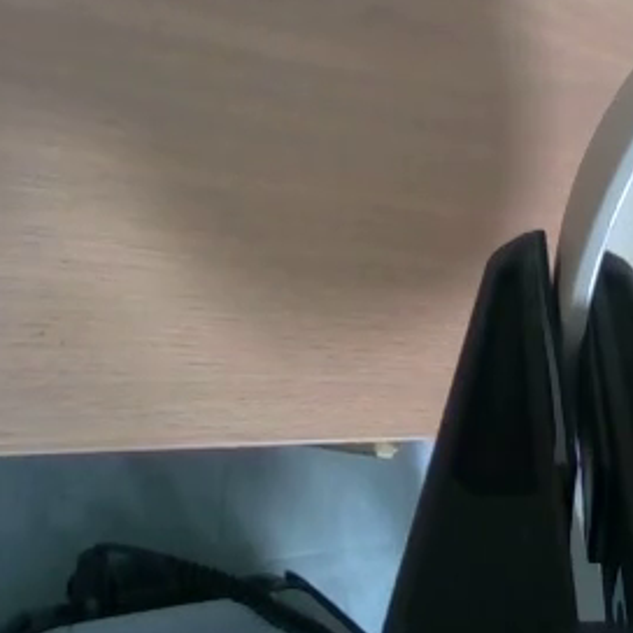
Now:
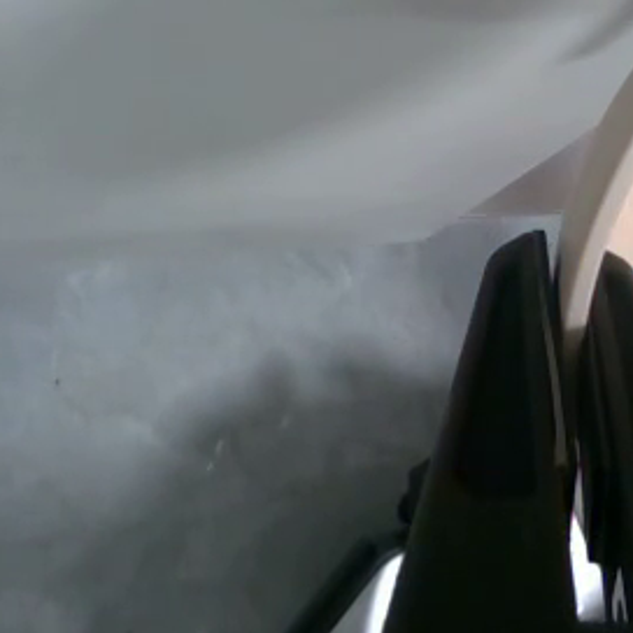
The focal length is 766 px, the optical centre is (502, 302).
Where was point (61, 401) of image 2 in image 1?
out of view
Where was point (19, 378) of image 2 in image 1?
out of view
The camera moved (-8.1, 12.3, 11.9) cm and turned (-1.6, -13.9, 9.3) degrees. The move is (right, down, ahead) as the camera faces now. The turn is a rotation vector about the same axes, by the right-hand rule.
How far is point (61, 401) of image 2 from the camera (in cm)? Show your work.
Same point in image 1: out of view, so can't triangulate
Estimated depth ≈ 65.6 cm
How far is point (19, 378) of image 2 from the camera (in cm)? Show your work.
Same point in image 1: out of view, so can't triangulate
Estimated depth ≈ 64.3 cm
